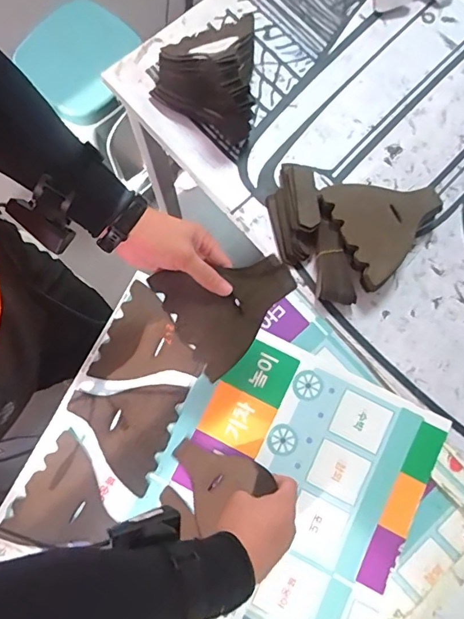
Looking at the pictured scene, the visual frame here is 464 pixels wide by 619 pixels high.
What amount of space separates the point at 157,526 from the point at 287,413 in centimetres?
24.5

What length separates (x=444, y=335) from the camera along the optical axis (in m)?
0.64

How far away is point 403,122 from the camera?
28.27 inches

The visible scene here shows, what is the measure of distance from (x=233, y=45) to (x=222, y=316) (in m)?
0.39

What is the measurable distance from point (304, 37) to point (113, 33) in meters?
0.54

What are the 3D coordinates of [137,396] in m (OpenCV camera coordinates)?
(-0.129, 0.118, 0.626)

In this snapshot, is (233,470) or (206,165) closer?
(233,470)

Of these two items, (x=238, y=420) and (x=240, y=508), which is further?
(x=238, y=420)

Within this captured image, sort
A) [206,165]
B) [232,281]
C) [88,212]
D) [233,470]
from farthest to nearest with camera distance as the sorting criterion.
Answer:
[206,165]
[233,470]
[232,281]
[88,212]

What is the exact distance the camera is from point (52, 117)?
0.45 m

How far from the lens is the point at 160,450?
2.016 feet

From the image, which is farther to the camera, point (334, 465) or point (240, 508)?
point (334, 465)

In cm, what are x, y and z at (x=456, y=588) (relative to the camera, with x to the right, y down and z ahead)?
(28.1, 34.8, 58.6)

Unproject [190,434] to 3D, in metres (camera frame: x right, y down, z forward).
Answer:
(-0.056, 0.167, 0.619)

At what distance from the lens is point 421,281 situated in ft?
2.16

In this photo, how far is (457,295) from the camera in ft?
2.15

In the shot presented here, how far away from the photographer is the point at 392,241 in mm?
623

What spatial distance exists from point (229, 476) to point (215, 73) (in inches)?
21.01

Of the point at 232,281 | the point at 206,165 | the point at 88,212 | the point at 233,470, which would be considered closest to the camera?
the point at 88,212

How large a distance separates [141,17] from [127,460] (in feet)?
6.92

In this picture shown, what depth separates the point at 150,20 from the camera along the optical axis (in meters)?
2.04

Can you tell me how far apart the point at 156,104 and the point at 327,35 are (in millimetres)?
305

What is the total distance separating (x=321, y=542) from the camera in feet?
1.95
